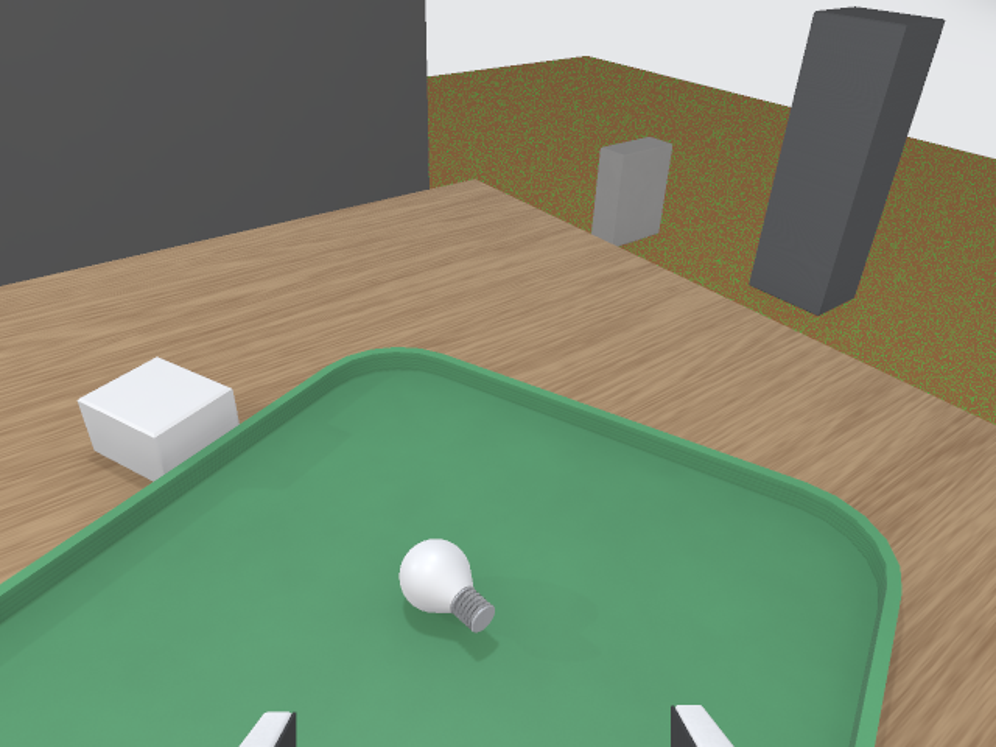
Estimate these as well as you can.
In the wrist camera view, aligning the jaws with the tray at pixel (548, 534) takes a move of 1 in to the right and 0 in up.
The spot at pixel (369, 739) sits 4 in from the gripper's fingertips.
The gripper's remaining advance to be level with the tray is 6 in.
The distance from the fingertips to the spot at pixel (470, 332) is 13 in.
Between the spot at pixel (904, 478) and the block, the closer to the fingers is the block.
